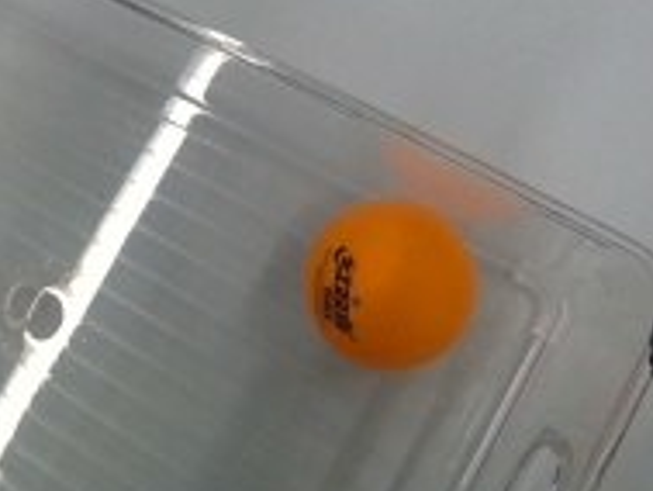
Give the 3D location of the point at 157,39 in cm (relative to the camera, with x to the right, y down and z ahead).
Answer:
(-5.3, -6.5, 22.7)

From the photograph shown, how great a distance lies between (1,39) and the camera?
0.230 metres

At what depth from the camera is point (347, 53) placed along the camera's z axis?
0.222 metres

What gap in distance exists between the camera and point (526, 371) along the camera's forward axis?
0.212m

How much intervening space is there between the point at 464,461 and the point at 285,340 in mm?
57

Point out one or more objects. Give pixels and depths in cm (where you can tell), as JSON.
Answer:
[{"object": "orange ball", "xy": [392, 281], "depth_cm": 16.7}, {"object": "clear plastic tray", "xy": [15, 108]}]

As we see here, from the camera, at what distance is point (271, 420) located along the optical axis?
21.5 cm

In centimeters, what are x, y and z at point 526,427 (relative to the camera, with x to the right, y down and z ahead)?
(5.2, 4.7, 21.1)

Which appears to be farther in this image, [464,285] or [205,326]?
[205,326]

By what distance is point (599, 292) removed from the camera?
0.696 ft

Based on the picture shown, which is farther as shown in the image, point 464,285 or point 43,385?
point 43,385

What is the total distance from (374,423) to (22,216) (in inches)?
4.81

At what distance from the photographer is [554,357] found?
0.212 meters

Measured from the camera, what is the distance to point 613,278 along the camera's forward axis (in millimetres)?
212

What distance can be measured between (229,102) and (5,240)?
0.083 metres

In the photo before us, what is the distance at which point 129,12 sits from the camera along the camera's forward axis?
22.9cm

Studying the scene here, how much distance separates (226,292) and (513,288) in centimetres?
7.9

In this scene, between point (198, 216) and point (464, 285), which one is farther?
point (198, 216)
